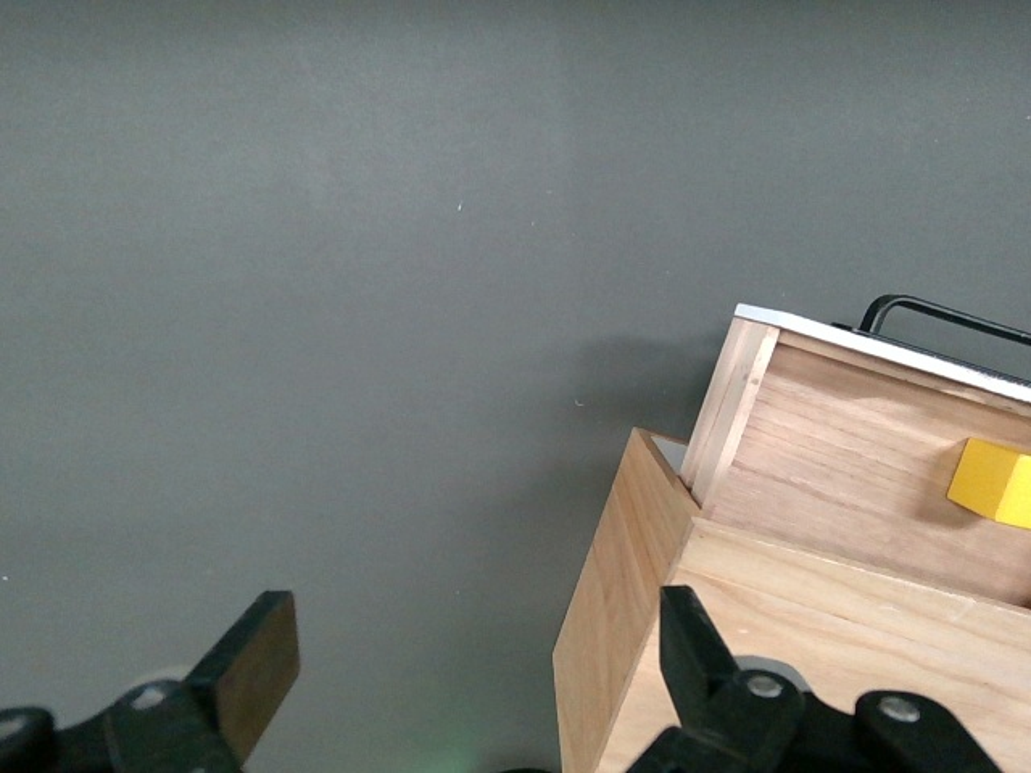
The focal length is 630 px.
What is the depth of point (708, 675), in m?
0.114
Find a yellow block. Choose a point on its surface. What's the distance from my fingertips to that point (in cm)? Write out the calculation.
Where the fingertips would meet: at (481, 629), depth ≈ 16.4 cm
Yellow block: at (989, 487), depth ≈ 42.0 cm
Forward = object depth − fingertip depth = 42.0 − 16.4 = 25.6 cm
Right of the fingertips ≈ 32.9 cm
Down from the fingertips ≈ 0.1 cm
Distance = √(forward² + right² + down²) = √(25.6² + 32.9² + 0.1²) = 41.7 cm
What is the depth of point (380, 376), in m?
0.572
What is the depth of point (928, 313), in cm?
41.2
